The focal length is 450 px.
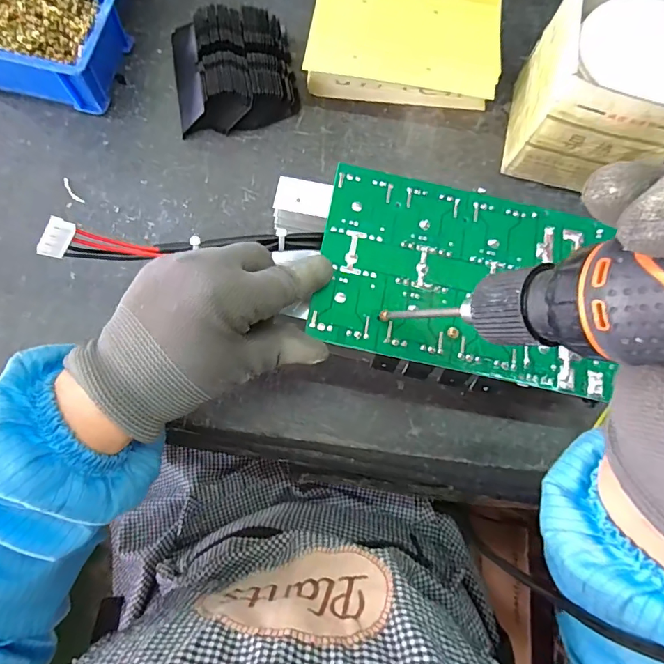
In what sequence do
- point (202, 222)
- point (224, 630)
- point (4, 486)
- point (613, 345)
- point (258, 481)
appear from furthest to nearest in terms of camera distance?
point (258, 481)
point (202, 222)
point (224, 630)
point (4, 486)
point (613, 345)

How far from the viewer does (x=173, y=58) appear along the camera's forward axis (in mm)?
422

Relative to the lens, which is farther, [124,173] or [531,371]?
[124,173]

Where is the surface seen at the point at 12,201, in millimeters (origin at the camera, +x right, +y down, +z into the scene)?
(-282, -116, 370)

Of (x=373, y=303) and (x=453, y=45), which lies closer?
(x=373, y=303)

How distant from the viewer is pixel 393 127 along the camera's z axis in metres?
0.430

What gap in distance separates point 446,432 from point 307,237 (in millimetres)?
185

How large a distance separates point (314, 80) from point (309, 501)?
0.425m

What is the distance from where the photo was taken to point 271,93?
0.391 m

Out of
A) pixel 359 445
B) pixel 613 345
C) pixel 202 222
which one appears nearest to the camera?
pixel 613 345

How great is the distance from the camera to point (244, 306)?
0.228 meters

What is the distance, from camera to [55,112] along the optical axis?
0.405 meters

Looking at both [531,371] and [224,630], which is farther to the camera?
[531,371]

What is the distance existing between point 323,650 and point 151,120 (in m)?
0.440

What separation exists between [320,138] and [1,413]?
0.344 metres

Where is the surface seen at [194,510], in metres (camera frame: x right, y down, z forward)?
(-0.142, 0.182, 0.451)

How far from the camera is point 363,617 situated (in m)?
0.261

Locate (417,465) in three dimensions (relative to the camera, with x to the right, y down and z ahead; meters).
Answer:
(0.065, 0.103, 0.355)

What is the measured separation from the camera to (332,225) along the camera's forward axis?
295 millimetres

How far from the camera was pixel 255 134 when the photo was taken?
0.414 meters

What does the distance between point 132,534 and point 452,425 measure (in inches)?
13.32

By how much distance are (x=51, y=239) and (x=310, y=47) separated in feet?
0.903

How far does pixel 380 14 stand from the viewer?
40.2cm
